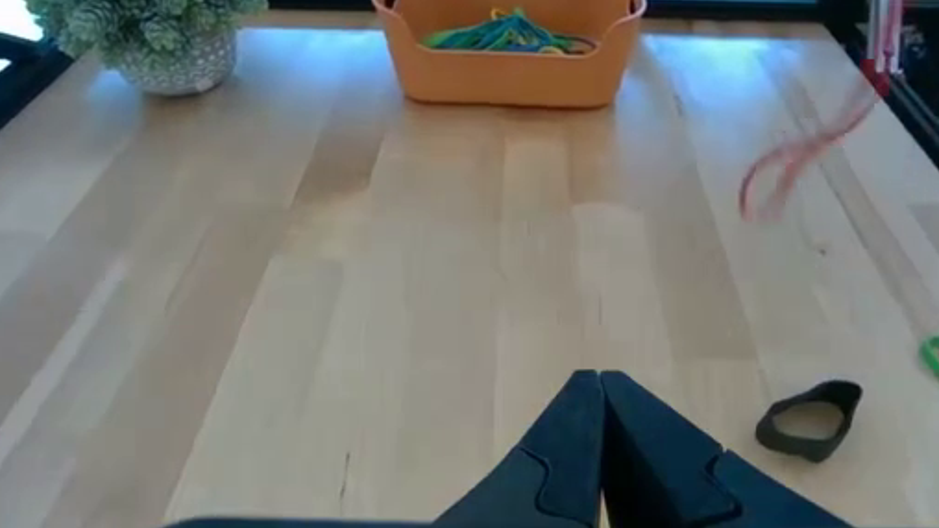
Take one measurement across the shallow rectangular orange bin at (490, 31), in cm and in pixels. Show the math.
Physical size ≈ 18.4 cm
Opposite edges: (385, 31), (636, 31)
Size in pixels = 636 - 385 = 251 px
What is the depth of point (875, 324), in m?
0.340
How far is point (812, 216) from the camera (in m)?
0.403
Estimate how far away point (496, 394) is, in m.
0.301
